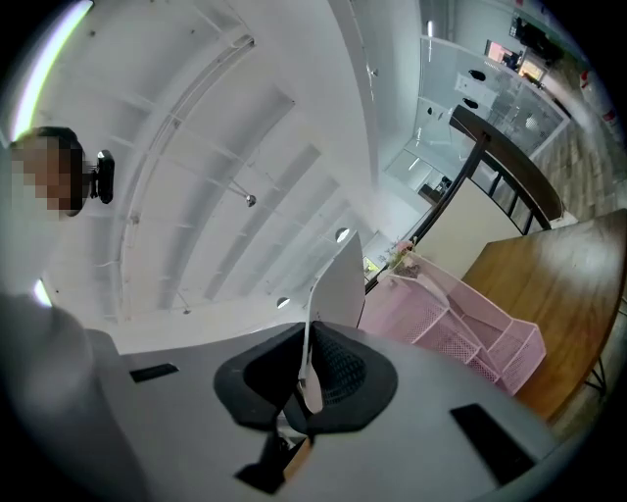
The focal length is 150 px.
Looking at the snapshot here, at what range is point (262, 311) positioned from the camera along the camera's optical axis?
550.8cm

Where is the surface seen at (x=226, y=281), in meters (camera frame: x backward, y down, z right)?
(-4.333, 1.105, -2.723)

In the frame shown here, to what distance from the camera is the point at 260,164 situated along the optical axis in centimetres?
253.6

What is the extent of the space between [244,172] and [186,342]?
206.40 inches

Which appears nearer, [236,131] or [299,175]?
[236,131]

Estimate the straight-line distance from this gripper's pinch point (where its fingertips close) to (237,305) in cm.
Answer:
600.3

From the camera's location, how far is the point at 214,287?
4.085 metres

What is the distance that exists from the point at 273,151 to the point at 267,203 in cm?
122.2

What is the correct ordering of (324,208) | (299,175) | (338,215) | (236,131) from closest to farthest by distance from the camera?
1. (236,131)
2. (299,175)
3. (324,208)
4. (338,215)

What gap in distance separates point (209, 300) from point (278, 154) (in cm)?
473.8

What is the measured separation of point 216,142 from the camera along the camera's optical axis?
1.722 metres

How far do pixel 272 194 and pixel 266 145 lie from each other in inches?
46.38

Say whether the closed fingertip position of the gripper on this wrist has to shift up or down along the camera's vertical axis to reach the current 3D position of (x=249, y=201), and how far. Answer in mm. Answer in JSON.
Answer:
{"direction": "up", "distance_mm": 744}

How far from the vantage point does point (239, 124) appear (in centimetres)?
173.4

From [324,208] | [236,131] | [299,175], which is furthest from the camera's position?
[324,208]

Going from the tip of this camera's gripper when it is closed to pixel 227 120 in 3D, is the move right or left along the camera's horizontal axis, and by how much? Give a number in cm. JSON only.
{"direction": "left", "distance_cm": 121.0}

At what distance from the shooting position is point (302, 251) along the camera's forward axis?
5.686 m

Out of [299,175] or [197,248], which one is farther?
[299,175]

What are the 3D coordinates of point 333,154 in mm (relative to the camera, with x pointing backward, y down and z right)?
(-2871, -2020, 485)

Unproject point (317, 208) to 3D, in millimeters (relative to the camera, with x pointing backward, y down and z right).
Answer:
(-4771, -1299, 222)

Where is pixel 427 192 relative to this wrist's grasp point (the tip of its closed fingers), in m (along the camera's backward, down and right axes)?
(-1.622, -0.845, 1.681)

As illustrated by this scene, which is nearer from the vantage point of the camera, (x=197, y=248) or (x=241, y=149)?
(x=241, y=149)

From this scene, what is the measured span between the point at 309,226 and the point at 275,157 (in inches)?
108.35

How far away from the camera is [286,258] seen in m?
5.426

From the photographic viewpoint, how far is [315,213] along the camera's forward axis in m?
4.879

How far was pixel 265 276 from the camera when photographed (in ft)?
17.641

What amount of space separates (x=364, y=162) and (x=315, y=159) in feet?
4.808
